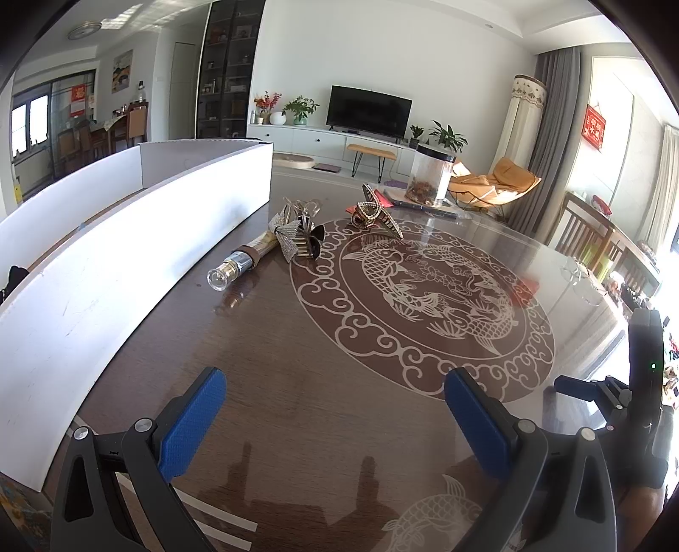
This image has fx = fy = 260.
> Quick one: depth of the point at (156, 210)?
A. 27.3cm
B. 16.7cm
B.
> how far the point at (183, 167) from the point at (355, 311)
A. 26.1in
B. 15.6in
B.
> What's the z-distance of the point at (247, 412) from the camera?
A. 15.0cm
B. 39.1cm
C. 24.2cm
A.
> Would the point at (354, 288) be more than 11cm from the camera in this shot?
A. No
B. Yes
B.
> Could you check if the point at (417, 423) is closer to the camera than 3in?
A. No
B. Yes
A.
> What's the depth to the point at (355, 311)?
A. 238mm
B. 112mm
A.
